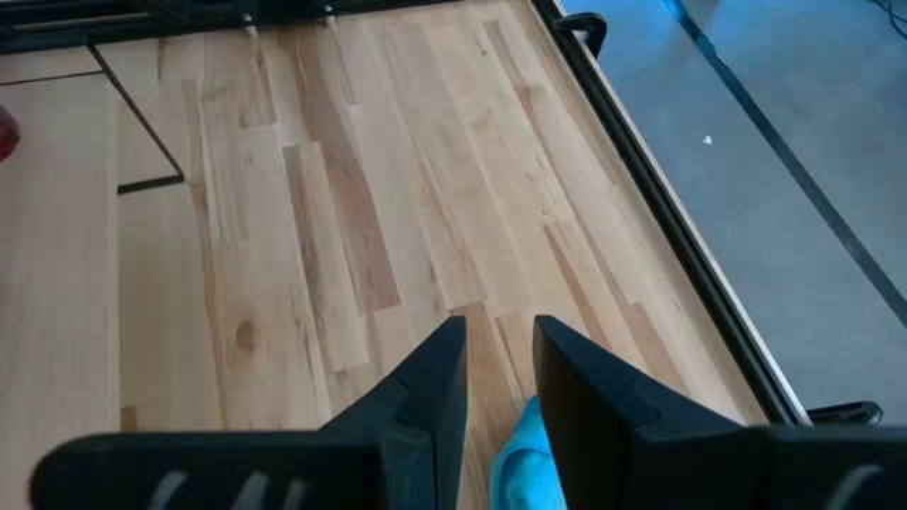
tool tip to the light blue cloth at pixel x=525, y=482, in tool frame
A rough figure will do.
right: 2 inches / down: 10 inches / forward: 7 inches
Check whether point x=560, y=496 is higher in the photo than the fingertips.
no
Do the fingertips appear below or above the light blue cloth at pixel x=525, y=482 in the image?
above
